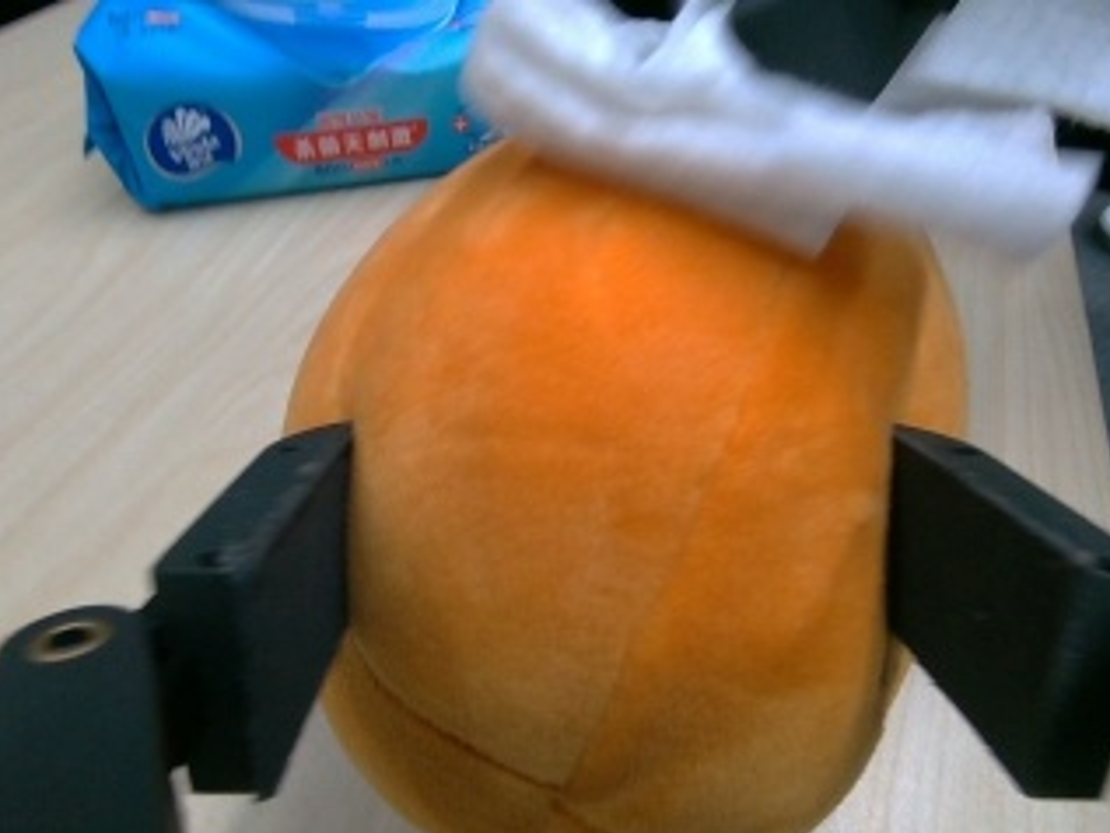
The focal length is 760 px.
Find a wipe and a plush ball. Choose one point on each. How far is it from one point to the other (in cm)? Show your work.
Wipe: at (642, 96), depth ≈ 8.0 cm
Plush ball: at (625, 383), depth ≈ 7.3 cm
Gap across the image ≈ 3.1 cm
Depth gap = 8.0 − 7.3 = 0.7 cm
Distance = √(gap across the image² + depth gap²) = √(3.1² + 0.7²) = 3.2 cm
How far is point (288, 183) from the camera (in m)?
0.311
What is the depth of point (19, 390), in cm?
24.5
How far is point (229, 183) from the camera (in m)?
0.306
